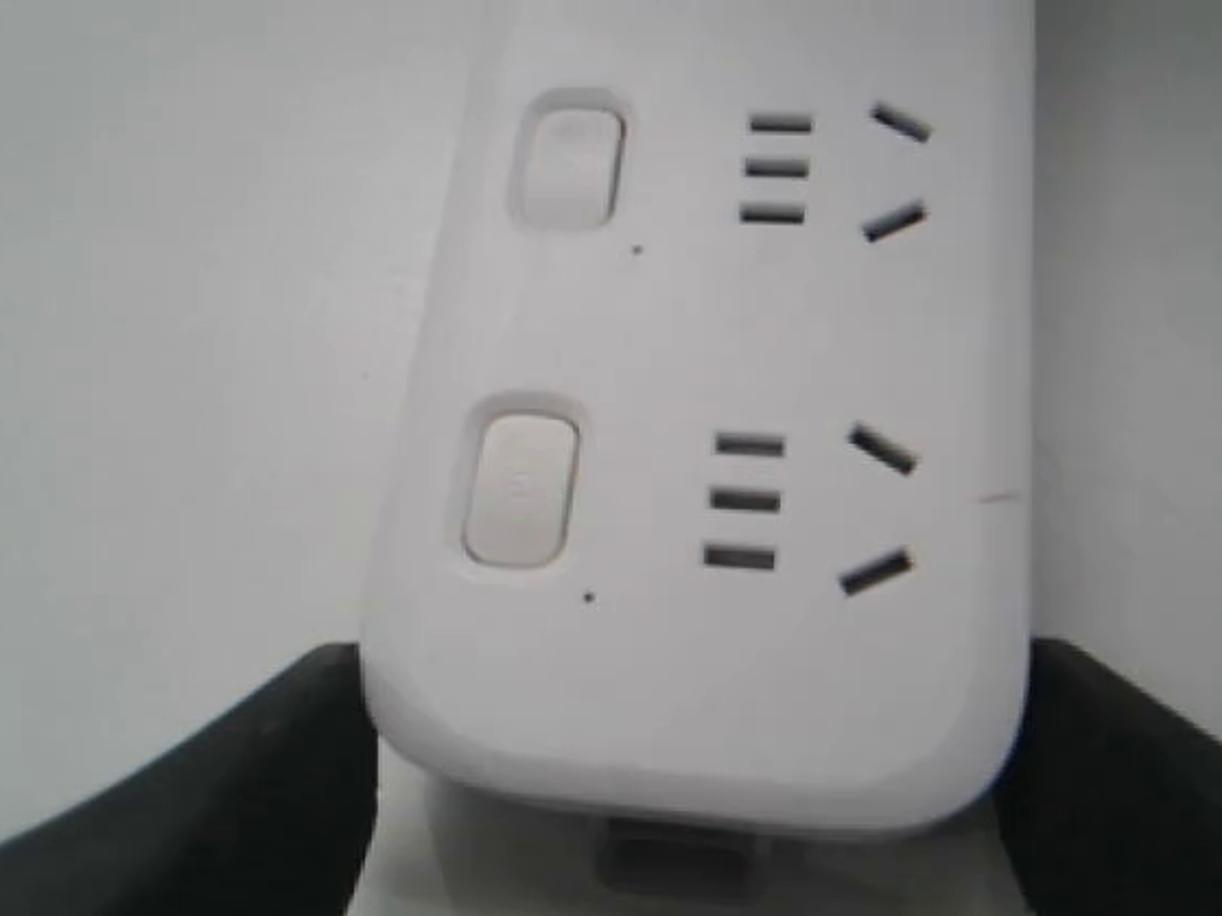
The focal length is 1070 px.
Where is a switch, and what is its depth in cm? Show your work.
Pixel: (519, 508)
Edge pixels: (508, 567), (533, 416)
Apparent span = √((533 - 508)² + (567 - 416)²) = 153 px
Actual span ≈ 1.7 cm
Depth = focal length · actual span / apparent span = 1070 · 1.7 / 153 = 11.9 cm
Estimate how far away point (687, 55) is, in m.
0.136
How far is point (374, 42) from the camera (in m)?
0.180
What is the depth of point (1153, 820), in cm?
9.1
